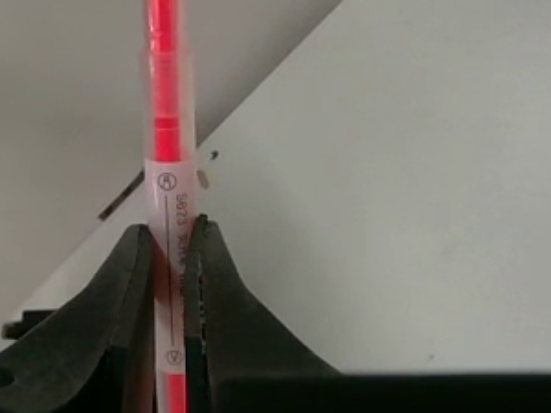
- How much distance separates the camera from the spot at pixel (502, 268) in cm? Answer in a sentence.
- In camera coordinates, the spot at pixel (502, 268) has a depth of 40.6 cm.
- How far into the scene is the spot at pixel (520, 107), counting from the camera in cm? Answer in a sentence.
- The z-distance from the camera to the spot at pixel (520, 107) is 44.8 cm.
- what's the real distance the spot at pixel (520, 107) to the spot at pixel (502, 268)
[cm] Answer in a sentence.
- Measured in 3D, the distance from the spot at pixel (520, 107) to the spot at pixel (502, 268) is 10.5 cm.
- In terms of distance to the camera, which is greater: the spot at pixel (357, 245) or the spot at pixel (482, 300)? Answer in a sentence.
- For the spot at pixel (357, 245) versus the spot at pixel (482, 300), the deeper object is the spot at pixel (357, 245).
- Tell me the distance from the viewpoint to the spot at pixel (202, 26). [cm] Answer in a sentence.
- From the lens, the spot at pixel (202, 26) is about 63.7 cm away.
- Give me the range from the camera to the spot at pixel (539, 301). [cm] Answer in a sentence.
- The distance between the lens and the spot at pixel (539, 301) is 38.2 cm.
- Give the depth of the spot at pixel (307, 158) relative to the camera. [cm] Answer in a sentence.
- The estimated depth of the spot at pixel (307, 158) from the camera is 56.6 cm.
